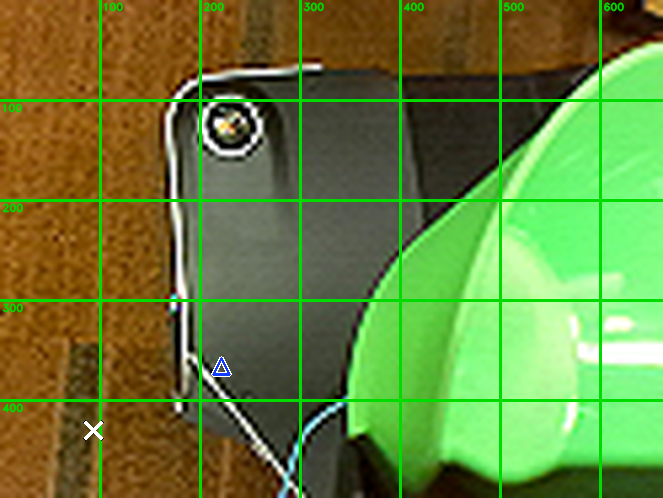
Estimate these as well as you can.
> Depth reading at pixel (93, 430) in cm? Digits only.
65.8
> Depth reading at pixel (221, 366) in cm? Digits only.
40.8
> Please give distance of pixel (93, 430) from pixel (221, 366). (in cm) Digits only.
38.1
